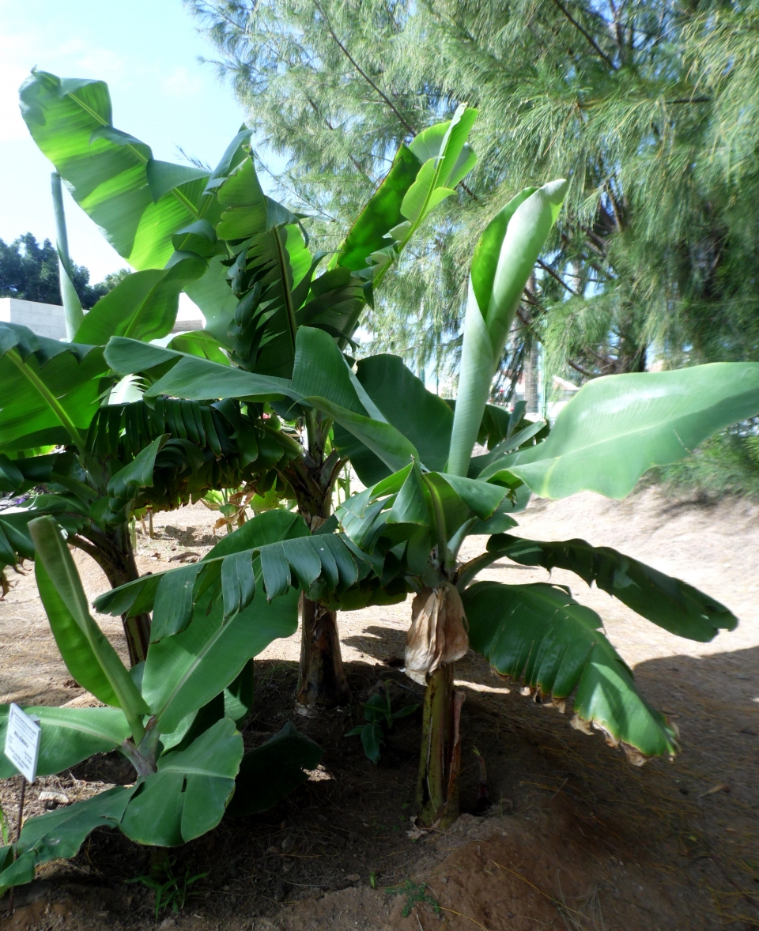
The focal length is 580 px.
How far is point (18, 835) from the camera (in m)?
1.611
